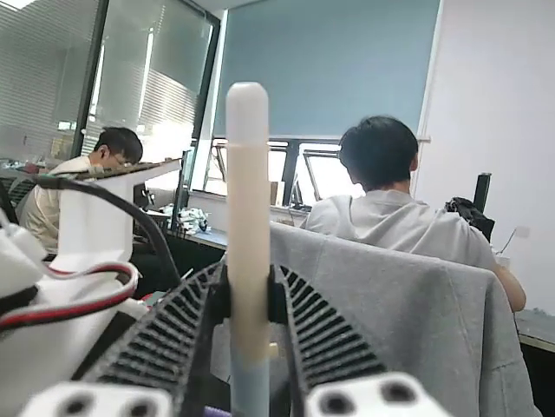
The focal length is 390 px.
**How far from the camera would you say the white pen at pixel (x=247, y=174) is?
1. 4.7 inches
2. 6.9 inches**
1

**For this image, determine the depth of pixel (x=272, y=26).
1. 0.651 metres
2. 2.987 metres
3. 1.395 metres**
2

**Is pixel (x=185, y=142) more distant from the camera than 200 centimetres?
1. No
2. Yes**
2

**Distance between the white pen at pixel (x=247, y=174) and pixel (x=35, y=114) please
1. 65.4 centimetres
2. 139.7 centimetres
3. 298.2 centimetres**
3

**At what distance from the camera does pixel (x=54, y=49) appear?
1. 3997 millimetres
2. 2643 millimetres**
2

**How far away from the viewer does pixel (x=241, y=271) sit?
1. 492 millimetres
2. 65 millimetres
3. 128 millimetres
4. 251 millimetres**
3

